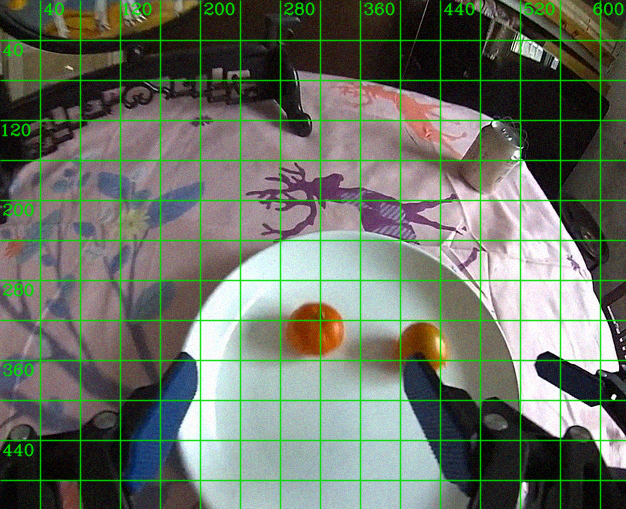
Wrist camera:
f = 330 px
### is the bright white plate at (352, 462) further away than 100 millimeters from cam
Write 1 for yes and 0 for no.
1

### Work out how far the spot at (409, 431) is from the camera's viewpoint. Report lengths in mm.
204

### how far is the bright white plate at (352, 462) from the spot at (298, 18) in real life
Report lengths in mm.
442

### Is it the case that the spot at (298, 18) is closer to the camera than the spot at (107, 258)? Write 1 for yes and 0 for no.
0

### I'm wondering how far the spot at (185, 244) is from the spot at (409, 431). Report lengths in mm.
229

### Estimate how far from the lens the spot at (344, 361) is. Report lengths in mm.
225

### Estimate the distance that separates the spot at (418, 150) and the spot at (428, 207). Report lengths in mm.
116

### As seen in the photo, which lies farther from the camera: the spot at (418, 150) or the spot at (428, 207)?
spot at (418, 150)

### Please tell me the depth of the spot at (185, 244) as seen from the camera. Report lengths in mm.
254

